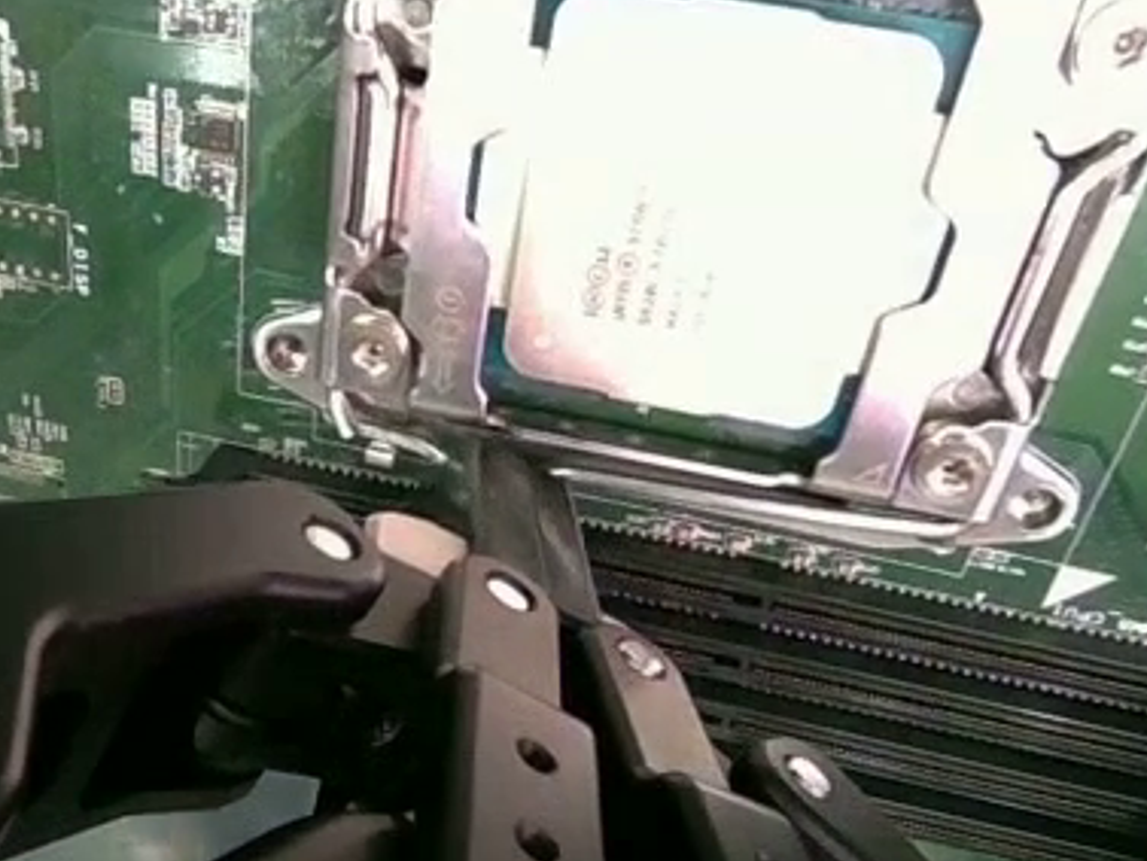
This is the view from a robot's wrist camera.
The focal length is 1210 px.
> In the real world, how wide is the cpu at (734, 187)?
~4.5 cm
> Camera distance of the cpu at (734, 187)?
~12.7 cm
